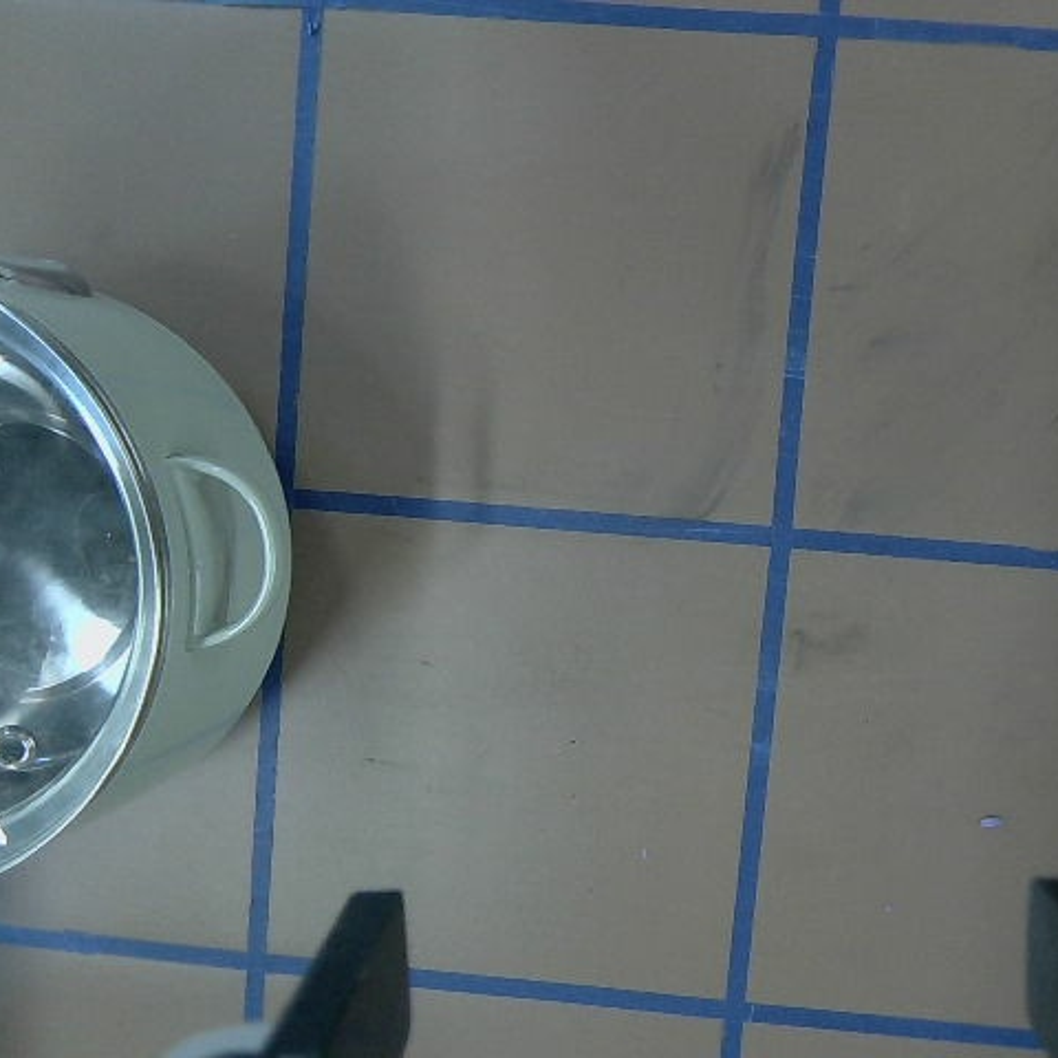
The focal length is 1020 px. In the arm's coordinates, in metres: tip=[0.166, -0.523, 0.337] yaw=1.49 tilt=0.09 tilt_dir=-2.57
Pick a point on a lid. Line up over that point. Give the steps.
Lid: at (38, 530)
Spot straight below the gripper: (699, 633)
Error right in the image: about -0.303 m
Error up in the image: about 0.056 m
Image right, in the arm's axes = (cos(yaw), sin(yaw)) = (cos(1.49), sin(1.49)) = (0.081, 0.997)
Image up, in the arm's axes = (-sin(yaw), cos(yaw)) = (-0.997, 0.081)
Move = error right * image right + error up * image up = -0.303 * (0.081, 0.997) + 0.056 * (-0.997, 0.081) = (-0.080, -0.298) m
New position = tip + move = (0.166, -0.523) + (-0.080, -0.298) = (0.086, -0.821) m
Length of the move = sqrt((-0.080)^2 + (-0.298)^2) = 0.309 m
Lined up before the move (within 0.02 m)? 0.309 >= 0.02, so no
